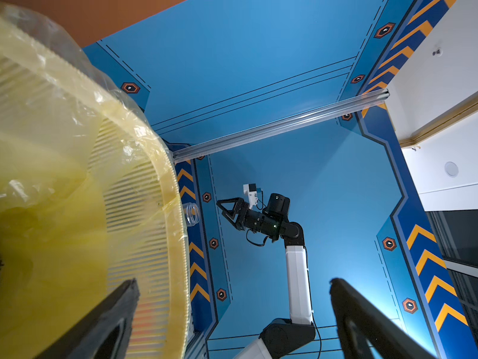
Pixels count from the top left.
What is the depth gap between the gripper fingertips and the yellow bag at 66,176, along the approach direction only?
Looks like 14.2 cm.
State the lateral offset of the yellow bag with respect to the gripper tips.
19.4 cm to the left or so.
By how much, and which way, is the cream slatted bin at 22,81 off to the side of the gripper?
Looks like 13.8 cm to the left.
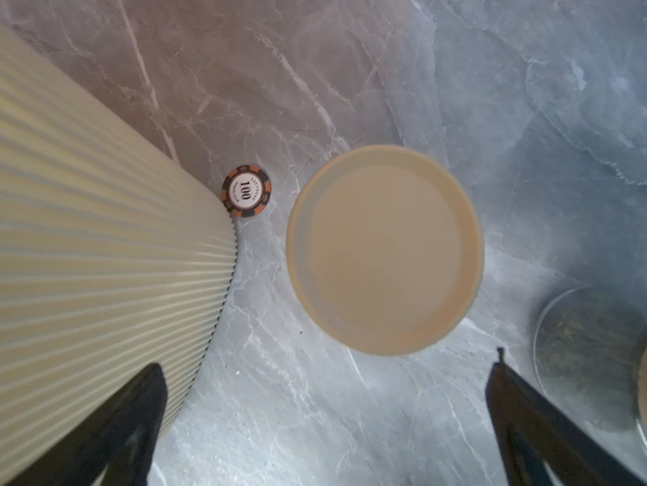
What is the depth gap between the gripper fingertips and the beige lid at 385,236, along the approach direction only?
Looks like 5.1 cm.
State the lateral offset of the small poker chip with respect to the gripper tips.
6.6 cm to the left or so.
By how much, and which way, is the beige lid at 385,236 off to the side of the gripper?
Looks like 2.4 cm to the right.
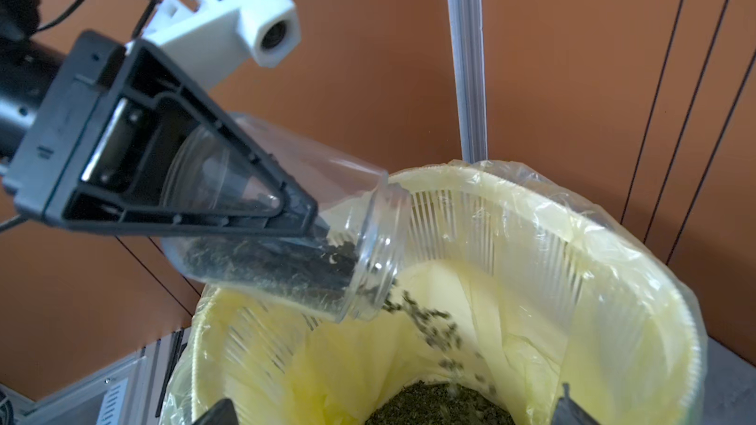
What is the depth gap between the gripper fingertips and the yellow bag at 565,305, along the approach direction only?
Looks like 12.5 cm.
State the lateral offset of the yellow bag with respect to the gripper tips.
12.4 cm to the right or so.
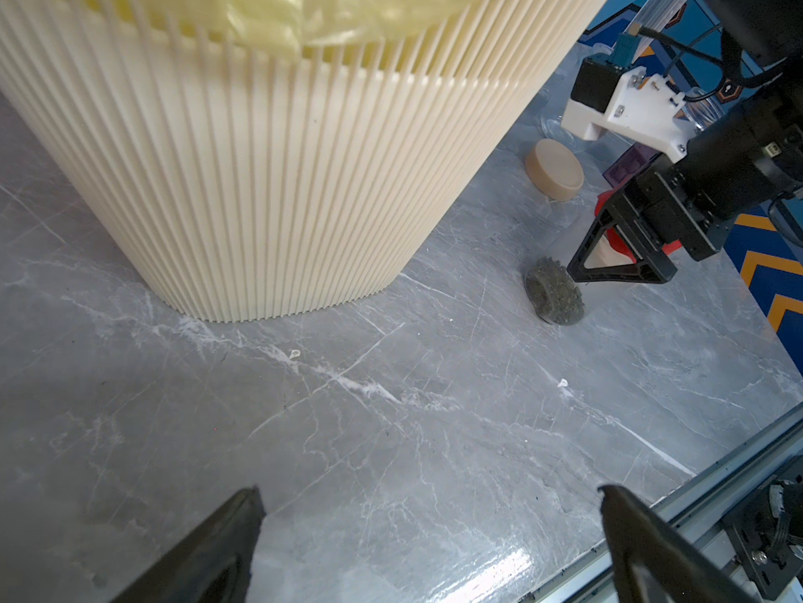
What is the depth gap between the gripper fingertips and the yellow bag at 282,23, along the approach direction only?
Looks like 4.7 cm.
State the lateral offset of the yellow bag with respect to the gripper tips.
3.8 cm to the left or so.
